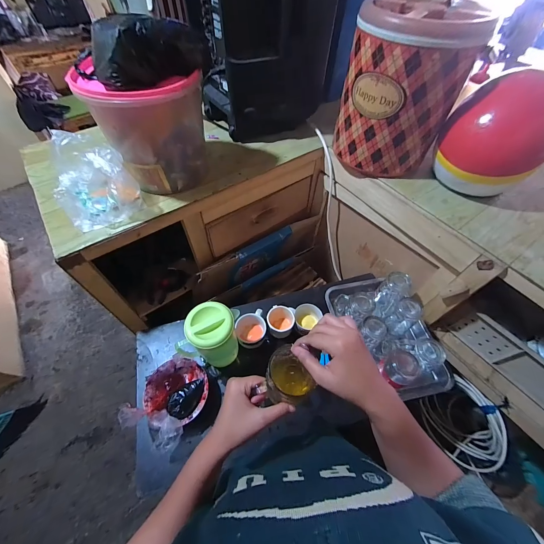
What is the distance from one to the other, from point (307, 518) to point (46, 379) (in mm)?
1792

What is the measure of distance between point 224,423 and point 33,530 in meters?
1.55

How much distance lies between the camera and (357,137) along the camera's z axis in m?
0.67

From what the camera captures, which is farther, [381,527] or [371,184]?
[371,184]

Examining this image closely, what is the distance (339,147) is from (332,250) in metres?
0.39

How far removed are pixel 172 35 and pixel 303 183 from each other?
1.750 feet

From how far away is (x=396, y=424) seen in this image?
1.027 ft

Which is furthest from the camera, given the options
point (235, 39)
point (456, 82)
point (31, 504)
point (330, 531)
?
point (31, 504)

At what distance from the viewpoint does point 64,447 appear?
48.56 inches

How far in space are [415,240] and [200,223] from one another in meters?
0.60

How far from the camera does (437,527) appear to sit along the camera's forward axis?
0.24 metres

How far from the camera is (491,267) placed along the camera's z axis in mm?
583

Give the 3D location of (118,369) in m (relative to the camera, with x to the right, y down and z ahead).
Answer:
(-0.900, 0.572, 1.473)

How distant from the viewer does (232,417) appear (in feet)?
1.16

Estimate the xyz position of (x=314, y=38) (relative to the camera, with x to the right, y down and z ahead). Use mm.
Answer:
(108, -597, 654)

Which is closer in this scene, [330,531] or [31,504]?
[330,531]

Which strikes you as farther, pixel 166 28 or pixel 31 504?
pixel 31 504

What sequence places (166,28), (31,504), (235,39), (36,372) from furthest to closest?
1. (36,372)
2. (31,504)
3. (235,39)
4. (166,28)

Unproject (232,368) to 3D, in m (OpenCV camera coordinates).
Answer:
(-0.115, 0.282, 0.739)

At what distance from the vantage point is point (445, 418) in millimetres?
1032

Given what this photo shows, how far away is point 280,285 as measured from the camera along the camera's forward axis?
1.01 m

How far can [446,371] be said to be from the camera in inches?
26.97

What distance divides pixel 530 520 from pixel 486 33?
1631 millimetres
